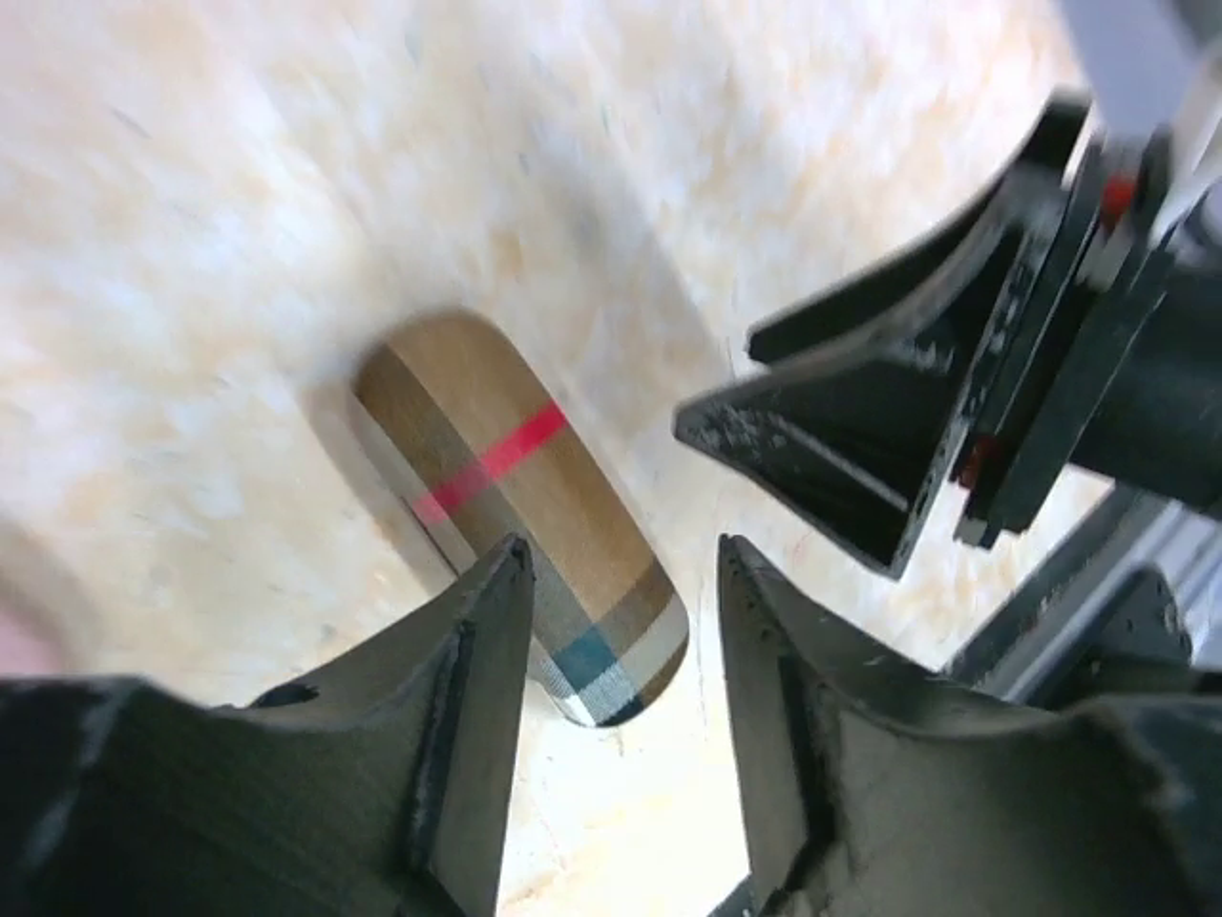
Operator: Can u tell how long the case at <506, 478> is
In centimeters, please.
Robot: 15.2
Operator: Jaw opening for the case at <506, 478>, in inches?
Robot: 2.3
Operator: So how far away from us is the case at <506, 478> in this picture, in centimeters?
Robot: 23.3
